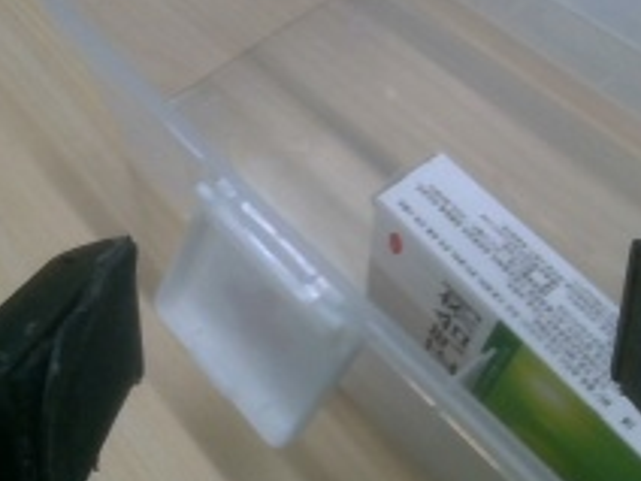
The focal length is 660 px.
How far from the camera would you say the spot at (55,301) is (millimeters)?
Around 77 millimeters.
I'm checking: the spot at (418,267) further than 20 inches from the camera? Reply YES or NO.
NO
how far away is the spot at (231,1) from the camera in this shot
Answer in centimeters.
About 34.8 centimeters.
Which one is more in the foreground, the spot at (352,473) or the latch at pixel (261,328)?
The closer one is the latch at pixel (261,328).
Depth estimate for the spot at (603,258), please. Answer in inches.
About 11.6 inches.
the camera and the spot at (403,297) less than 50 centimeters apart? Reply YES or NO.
YES
